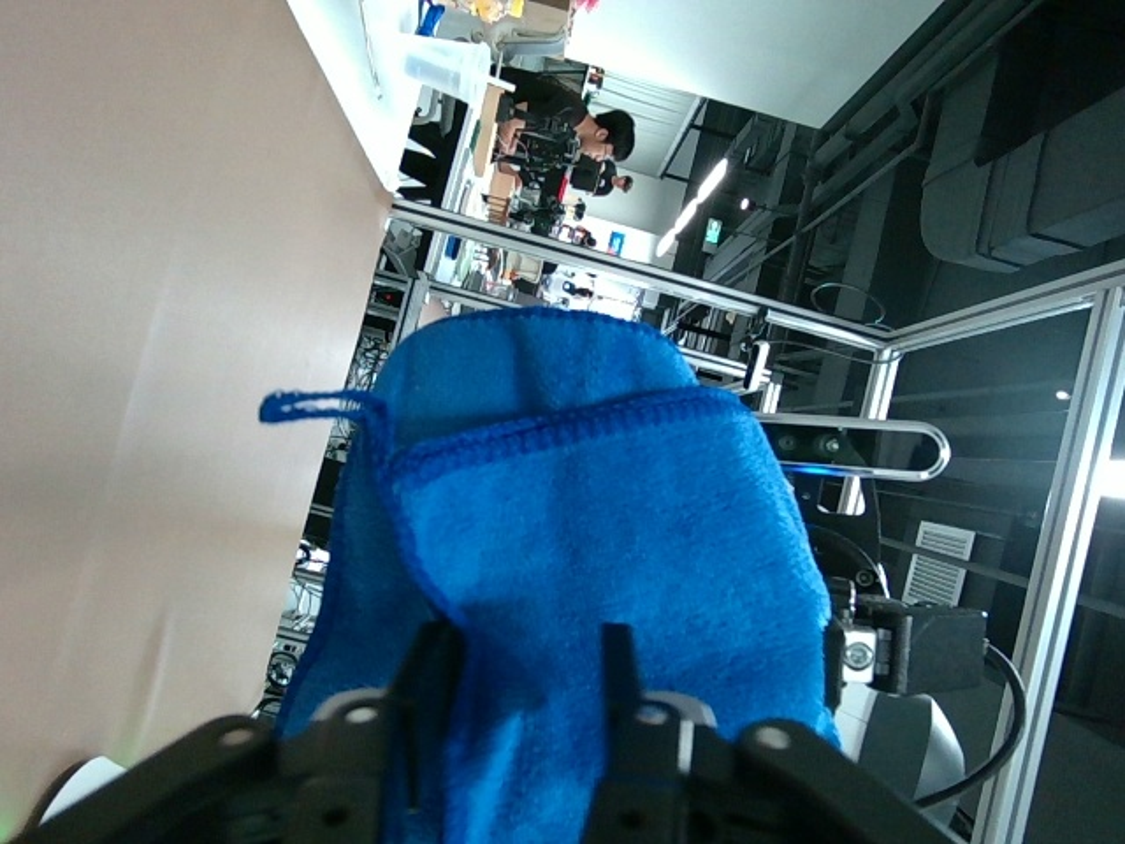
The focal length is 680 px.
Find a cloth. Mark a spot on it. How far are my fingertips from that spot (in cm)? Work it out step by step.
Where the fingertips would meet: at (525, 687), depth ≈ 16.4 cm
Cloth: at (549, 484), depth ≈ 16.5 cm
Forward = object depth - fingertip depth = 16.5 - 16.4 = 0.1 cm
Right of the fingertips ≈ 0.6 cm
Down from the fingertips ≈ -4.9 cm
Total distance = √(forward² + right² + down²) = √(0.1² + 0.6² + (-4.9)²) = 4.9 cm
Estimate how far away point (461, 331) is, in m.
0.18
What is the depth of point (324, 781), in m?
0.09
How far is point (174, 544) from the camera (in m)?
0.87
